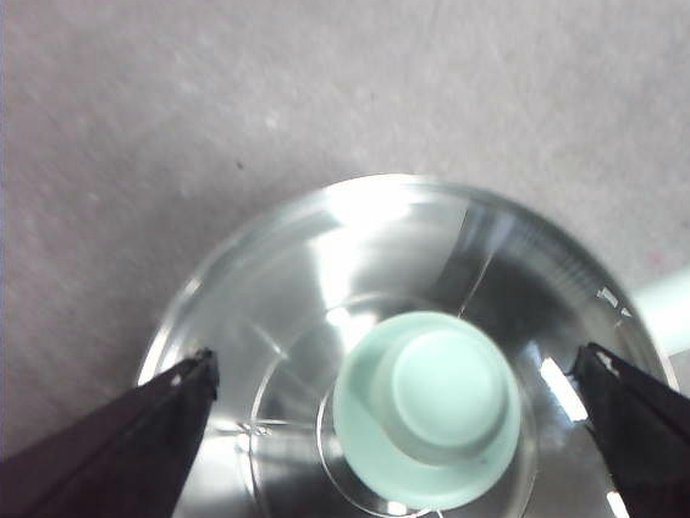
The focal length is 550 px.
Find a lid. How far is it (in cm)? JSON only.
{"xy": [369, 251], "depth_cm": 19.6}
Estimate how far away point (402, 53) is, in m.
0.408
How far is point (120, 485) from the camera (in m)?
0.088
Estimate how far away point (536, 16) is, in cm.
43.8
